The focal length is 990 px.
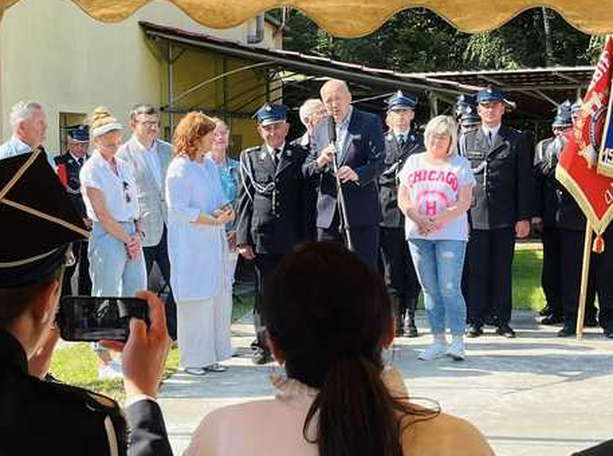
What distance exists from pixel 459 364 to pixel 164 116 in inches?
447

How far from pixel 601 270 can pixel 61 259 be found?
8249 millimetres

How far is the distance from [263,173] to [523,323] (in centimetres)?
370

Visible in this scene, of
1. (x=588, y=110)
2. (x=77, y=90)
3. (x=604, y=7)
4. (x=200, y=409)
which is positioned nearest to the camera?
(x=604, y=7)

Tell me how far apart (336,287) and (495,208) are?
7808 mm

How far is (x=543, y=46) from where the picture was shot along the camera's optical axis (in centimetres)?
3377

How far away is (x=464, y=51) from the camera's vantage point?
117 ft

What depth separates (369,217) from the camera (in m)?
8.31

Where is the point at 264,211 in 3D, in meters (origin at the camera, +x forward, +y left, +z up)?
(8.20, 0.34, 0.14)

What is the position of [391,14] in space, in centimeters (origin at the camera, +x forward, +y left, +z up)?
(462, -40, 100)

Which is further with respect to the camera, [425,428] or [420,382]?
[420,382]

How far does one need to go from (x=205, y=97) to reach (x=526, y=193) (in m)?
11.0

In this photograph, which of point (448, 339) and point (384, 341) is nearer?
point (384, 341)

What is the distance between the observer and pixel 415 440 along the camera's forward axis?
1.83 m

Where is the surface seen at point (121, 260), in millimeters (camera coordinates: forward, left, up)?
(7752, 1440, -255)

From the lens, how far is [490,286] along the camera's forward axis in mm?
9601

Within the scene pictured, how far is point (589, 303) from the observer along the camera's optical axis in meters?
10.0

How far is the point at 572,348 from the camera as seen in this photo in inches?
354

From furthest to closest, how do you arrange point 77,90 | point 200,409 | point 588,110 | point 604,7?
point 77,90 > point 588,110 > point 200,409 > point 604,7

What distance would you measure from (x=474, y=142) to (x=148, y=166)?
3.18 metres

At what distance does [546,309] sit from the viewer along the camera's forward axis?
10.5 m

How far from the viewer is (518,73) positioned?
1666cm

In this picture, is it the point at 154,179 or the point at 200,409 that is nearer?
the point at 200,409
